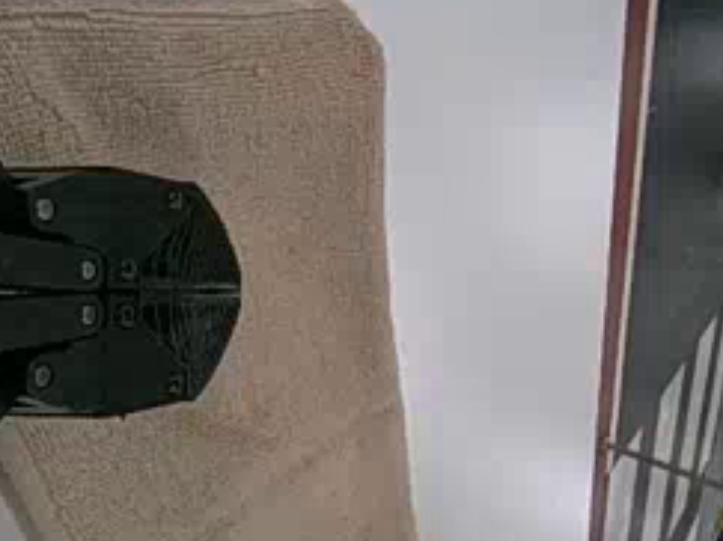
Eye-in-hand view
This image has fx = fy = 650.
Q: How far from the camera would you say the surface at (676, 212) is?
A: 376.5 centimeters
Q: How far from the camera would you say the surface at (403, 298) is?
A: 36.2 centimeters
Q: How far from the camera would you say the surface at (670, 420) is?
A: 470.2 centimeters
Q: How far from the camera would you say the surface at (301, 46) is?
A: 27.2 centimeters
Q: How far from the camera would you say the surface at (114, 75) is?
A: 22.4 centimeters
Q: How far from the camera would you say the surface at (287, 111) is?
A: 27.6 centimeters
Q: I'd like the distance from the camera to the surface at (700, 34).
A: 339.8 centimeters
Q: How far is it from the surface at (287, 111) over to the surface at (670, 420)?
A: 520.5 centimeters
